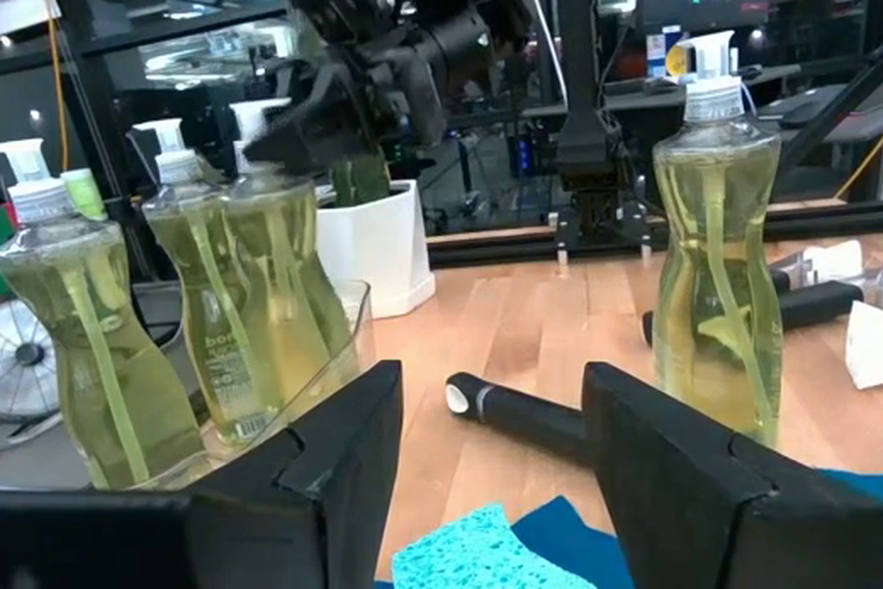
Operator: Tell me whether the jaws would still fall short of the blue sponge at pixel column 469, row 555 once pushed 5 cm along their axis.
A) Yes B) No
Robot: A) Yes
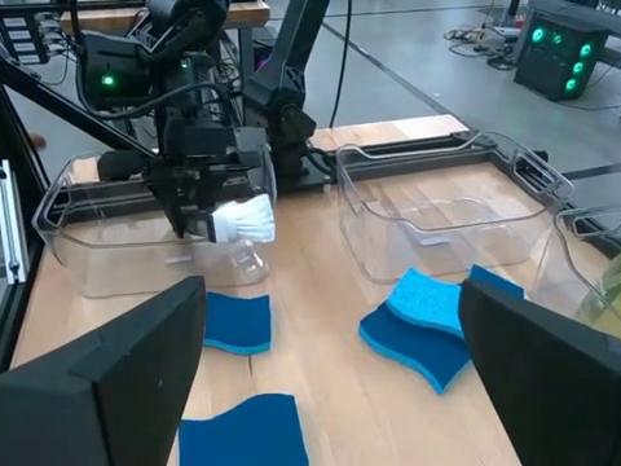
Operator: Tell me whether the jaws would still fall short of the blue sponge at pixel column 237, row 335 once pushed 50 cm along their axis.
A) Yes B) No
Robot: B) No
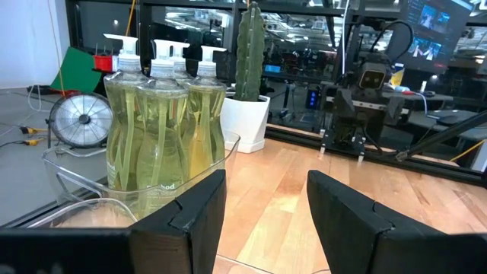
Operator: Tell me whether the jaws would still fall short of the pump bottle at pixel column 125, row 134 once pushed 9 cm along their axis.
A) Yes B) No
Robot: A) Yes
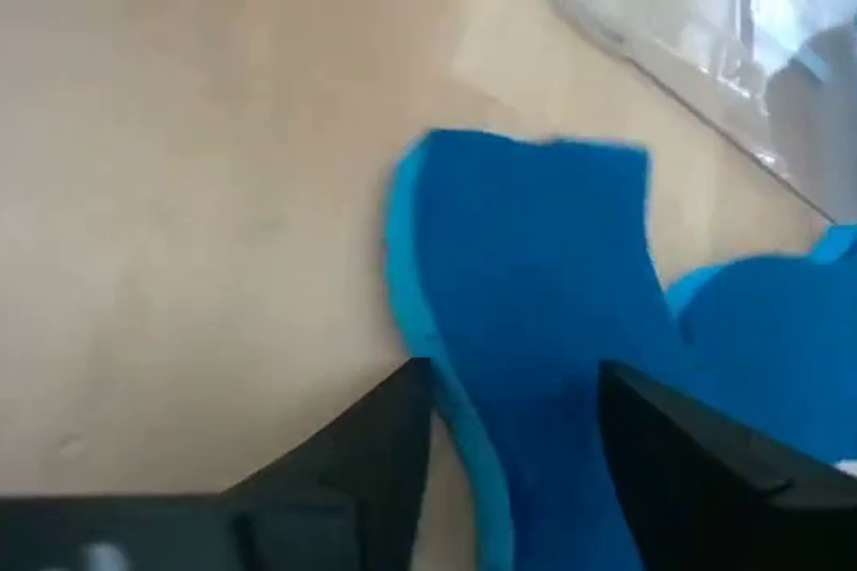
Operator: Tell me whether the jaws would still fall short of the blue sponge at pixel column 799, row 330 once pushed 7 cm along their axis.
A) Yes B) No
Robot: B) No
